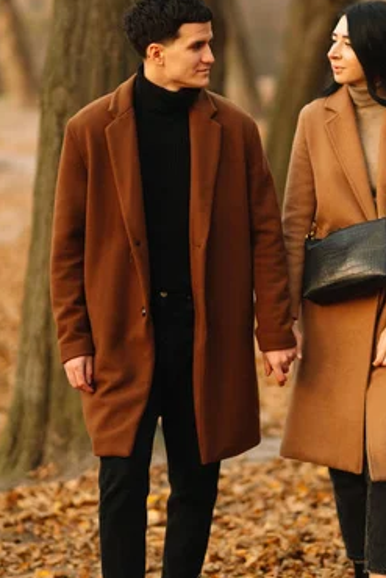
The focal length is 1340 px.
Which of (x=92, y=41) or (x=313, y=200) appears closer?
(x=313, y=200)

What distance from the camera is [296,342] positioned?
442 cm

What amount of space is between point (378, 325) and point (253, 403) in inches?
19.5

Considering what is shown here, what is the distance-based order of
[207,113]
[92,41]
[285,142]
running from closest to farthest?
[207,113], [92,41], [285,142]

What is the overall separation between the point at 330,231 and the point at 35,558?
2305 mm

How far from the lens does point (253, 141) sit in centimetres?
434

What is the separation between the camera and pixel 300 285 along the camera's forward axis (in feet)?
14.6

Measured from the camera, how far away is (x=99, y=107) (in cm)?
427

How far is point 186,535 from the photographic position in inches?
179

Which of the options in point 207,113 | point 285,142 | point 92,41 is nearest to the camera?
point 207,113

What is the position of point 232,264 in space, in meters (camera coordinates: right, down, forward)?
(0.13, -0.08, 4.30)

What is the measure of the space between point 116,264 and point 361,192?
2.72 ft

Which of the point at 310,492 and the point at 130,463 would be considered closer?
the point at 130,463

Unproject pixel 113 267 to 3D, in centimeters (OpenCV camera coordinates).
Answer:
(-25, -7, 423)

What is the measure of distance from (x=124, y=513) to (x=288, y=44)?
710 cm

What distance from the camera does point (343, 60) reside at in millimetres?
4317

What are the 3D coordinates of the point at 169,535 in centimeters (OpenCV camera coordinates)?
(-8, 83, 458)

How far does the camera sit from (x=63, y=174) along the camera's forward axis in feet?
14.0

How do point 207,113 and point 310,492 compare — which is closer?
point 207,113

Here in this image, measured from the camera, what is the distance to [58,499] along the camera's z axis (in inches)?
257

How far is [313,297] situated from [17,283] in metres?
9.33

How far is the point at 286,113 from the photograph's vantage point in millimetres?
10976

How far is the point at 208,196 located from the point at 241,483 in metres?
2.97
